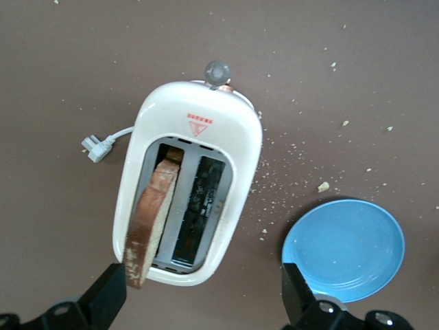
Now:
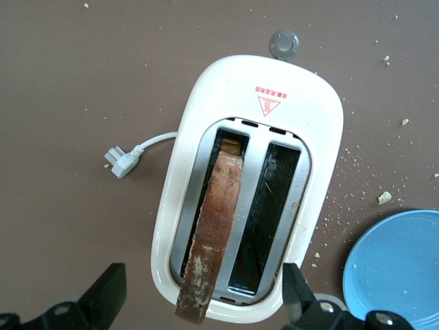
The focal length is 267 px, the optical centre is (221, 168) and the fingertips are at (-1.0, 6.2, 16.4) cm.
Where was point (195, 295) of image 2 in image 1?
[129, 272]
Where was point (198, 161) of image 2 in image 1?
[145, 168]
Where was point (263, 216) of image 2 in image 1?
[201, 208]
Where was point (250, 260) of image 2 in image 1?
[189, 240]
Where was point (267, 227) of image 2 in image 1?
[203, 217]
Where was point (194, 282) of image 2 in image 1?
[127, 264]
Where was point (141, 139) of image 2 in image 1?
[114, 128]
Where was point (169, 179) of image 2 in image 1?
[123, 180]
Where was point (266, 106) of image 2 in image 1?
[196, 129]
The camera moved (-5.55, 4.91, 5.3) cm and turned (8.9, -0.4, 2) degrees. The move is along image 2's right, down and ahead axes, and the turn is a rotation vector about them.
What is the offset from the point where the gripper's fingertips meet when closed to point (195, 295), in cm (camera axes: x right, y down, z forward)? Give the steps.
Match in image 1: (129, 272)
Lens distortion: small
Without the rotation = (129, 272) rotated by (-8.9, 0.4, -2) degrees = (129, 326)
Shift in x = 129 - 195 = -66 px
Pixels from centre = 129 - 221 = -92 px
Depth = (focal length * move right - pixels from centre * move ahead) / shift = (267 * (-5.55) - (-92) * 5.3) / (-66) = (-1481.85 - (-487.6)) / (-66) = -994.25 / (-66) = 15.1 cm
Right of the camera = (x - centre x) * depth / focal length = (195 - 221) * 15.1 / 267 = -1.5 cm
Down from the camera = (y - centre y) * depth / focal length = (295 - 168) * 15.1 / 267 = 7.2 cm
Offset = (right, down, depth) - fingertips = (-1.5, 7.2, 15.1) - (-1.0, 6.2, 16.4) = (-0.5, 1.0, -1.3) cm
Between the fingers? yes
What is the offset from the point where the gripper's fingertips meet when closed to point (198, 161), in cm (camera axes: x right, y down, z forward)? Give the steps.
Match in image 1: (145, 168)
Lens distortion: small
Without the rotation = (145, 168) rotated by (-8.9, 0.4, -2) degrees = (147, 212)
Shift in x = 147 - 198 = -51 px
Pixels from centre = 147 - 221 = -74 px
Depth = (focal length * move right - pixels from centre * move ahead) / shift = (267 * (-5.55) - (-74) * 5.3) / (-51) = (-1481.85 - (-392.2)) / (-51) = -1089.65 / (-51) = 21.4 cm
Right of the camera = (x - centre x) * depth / focal length = (198 - 221) * 21.4 / 267 = -1.8 cm
Down from the camera = (y - centre y) * depth / focal length = (161 - 168) * 21.4 / 267 = -0.6 cm
Offset = (right, down, depth) - fingertips = (-1.8, -0.6, 21.4) - (-1.0, 6.2, 16.4) = (-0.8, -6.8, 5.0) cm
Between the fingers? no
